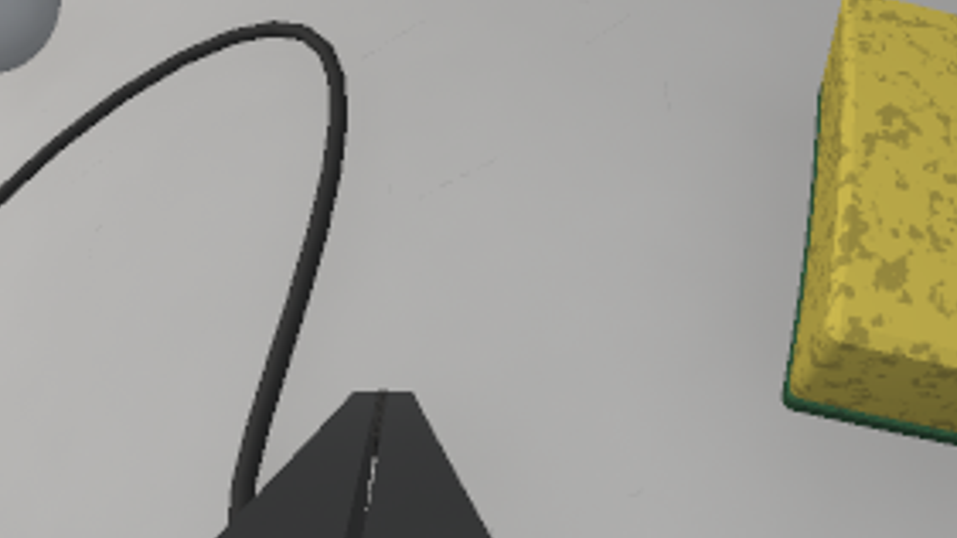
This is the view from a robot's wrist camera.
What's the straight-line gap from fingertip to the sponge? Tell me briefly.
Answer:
Around 10.9 cm to the sponge.
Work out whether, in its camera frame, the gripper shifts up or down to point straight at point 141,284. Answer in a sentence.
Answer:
Head up to aim at point 141,284.
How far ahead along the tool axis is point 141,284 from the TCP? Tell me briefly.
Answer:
Estimated 4.2 cm.
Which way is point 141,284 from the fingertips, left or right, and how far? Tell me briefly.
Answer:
About 6.7 cm to the left, I think.
